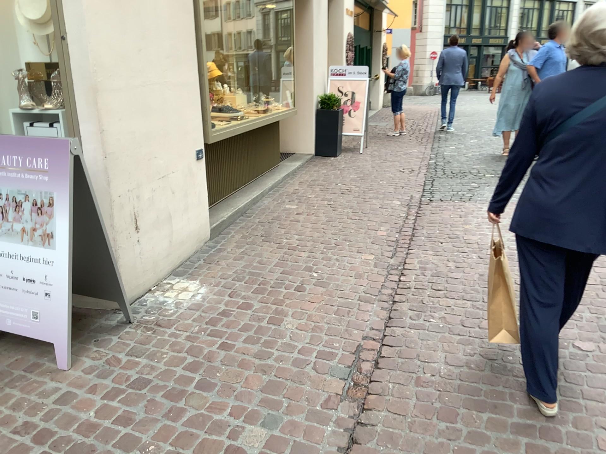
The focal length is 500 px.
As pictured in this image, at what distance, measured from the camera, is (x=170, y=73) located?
10.9ft

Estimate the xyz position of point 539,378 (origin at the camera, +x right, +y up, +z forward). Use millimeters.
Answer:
(1003, -627, 2086)

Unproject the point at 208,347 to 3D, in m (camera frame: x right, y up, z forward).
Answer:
(-0.47, -0.63, 2.65)

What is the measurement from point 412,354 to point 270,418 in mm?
834

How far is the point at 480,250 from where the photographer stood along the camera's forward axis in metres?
3.85

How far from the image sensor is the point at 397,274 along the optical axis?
11.6 ft

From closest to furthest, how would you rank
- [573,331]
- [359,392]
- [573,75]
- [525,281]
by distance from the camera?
[573,75], [525,281], [359,392], [573,331]

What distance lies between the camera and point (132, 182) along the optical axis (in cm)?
298

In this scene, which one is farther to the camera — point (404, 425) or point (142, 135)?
point (142, 135)

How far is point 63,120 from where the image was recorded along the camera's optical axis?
2828mm

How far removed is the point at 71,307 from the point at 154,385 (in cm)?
85

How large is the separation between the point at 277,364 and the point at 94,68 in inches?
70.2

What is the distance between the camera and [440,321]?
286 centimetres

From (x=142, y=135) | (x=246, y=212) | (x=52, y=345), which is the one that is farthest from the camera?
(x=246, y=212)

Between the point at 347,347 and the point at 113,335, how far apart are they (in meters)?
1.27

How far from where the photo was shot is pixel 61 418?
211cm

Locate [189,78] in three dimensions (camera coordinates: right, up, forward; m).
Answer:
(-0.77, 1.07, 3.59)

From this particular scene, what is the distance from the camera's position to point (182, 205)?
144 inches

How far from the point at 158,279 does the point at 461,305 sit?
1954 mm

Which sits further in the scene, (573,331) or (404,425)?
(573,331)

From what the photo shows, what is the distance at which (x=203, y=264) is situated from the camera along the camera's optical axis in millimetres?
3676

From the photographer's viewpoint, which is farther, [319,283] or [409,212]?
[409,212]

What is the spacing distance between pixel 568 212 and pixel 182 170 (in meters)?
2.55
